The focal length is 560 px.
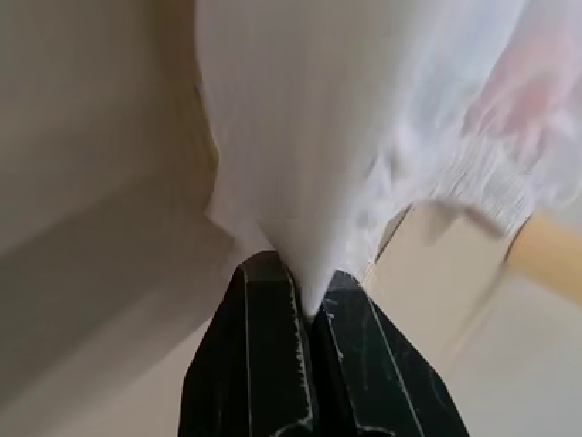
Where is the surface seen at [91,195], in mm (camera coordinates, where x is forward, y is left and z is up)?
(89, 32, 4)

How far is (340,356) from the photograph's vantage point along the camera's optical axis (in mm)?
64

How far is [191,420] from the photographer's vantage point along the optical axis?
0.061 m

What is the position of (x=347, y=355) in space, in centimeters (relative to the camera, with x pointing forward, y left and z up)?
(6.5, -0.6, -1.6)

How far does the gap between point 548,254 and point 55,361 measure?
21.07 inches

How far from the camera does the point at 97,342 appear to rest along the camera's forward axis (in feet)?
0.349

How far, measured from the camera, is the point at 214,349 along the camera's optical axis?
0.219ft

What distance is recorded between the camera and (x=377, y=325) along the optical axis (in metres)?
0.070

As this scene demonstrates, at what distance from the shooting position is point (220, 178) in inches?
3.86

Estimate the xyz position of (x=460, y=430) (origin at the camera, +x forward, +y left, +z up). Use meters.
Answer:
(0.062, -0.019, -0.023)

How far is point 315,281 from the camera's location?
0.075m

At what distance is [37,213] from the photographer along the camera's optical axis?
0.270 ft

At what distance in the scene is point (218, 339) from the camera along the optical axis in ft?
0.222
